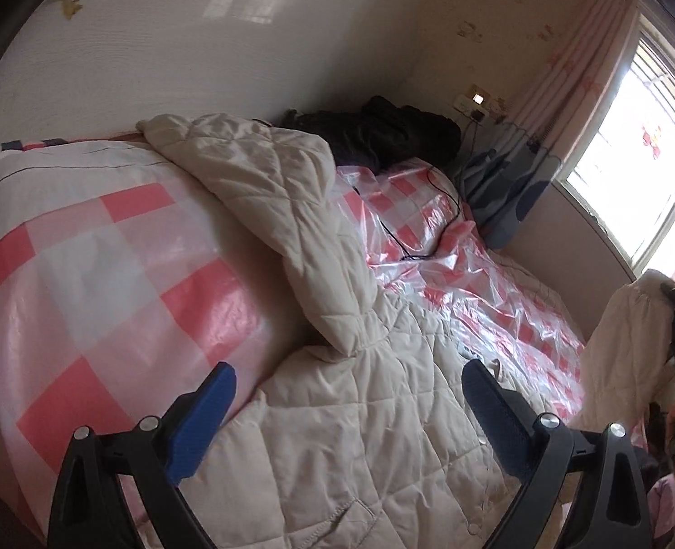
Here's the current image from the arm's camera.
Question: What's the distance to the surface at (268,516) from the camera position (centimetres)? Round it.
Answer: Around 13 cm.

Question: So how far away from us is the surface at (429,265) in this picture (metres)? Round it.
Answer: Its depth is about 0.64 m.

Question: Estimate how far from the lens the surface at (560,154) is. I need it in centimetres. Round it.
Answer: It's about 69 cm away.

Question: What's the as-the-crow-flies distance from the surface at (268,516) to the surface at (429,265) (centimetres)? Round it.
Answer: It's about 60 cm.

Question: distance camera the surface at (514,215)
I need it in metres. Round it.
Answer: 0.88 m, roughly.

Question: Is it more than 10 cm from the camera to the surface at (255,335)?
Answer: Yes.

